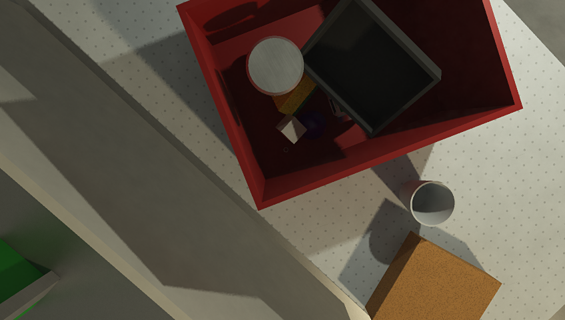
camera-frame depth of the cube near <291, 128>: 61.7 cm
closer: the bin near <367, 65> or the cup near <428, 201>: the bin
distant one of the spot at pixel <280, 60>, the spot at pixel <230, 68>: the spot at pixel <230, 68>
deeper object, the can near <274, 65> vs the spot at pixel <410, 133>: the spot at pixel <410, 133>
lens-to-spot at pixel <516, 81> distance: 71.7 cm
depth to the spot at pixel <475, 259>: 75.2 cm
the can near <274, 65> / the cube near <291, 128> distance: 13.2 cm
